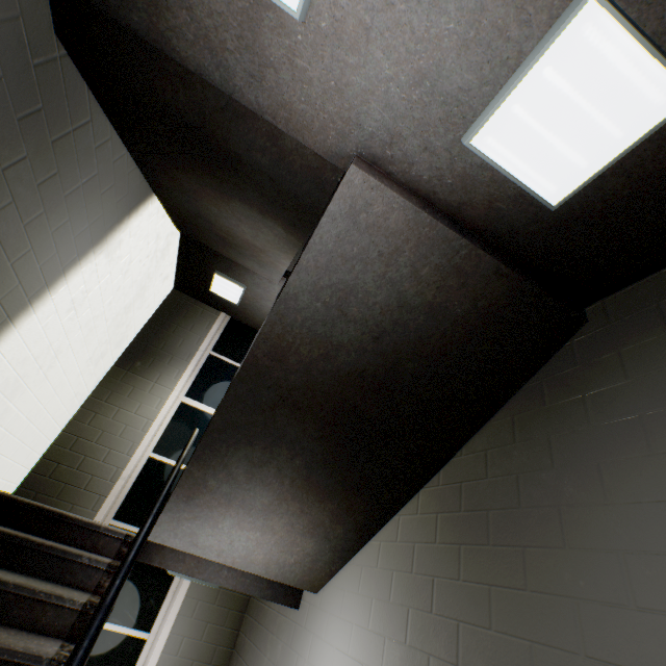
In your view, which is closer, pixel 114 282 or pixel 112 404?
pixel 114 282

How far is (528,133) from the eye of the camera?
4.14 feet

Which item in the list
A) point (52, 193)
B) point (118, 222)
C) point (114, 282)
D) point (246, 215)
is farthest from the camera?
point (114, 282)

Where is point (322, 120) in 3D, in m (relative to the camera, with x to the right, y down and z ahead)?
(-0.05, -0.93, 1.45)

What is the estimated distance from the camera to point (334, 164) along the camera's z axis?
1.74 meters

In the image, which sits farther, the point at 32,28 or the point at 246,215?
the point at 246,215

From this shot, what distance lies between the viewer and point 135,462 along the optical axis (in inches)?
170

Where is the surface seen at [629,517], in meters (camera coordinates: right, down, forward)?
(1.12, 0.70, 1.25)

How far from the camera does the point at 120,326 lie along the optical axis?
4.27m

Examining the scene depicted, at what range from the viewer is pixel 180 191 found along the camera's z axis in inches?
116

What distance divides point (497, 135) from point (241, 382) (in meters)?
1.71

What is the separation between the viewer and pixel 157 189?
3.19 metres

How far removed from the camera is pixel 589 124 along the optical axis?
1194 millimetres

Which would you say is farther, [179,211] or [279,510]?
[179,211]

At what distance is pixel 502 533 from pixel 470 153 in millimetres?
1801

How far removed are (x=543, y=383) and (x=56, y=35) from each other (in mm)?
3055

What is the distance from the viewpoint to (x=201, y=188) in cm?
263

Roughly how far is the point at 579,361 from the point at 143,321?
5332 mm

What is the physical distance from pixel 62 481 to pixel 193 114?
4.40 meters

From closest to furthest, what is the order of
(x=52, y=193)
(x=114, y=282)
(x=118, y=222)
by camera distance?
(x=52, y=193) < (x=118, y=222) < (x=114, y=282)

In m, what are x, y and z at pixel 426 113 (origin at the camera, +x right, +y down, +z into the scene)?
(0.37, -0.88, 1.34)

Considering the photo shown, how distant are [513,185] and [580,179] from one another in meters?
0.24

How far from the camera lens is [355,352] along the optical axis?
188cm
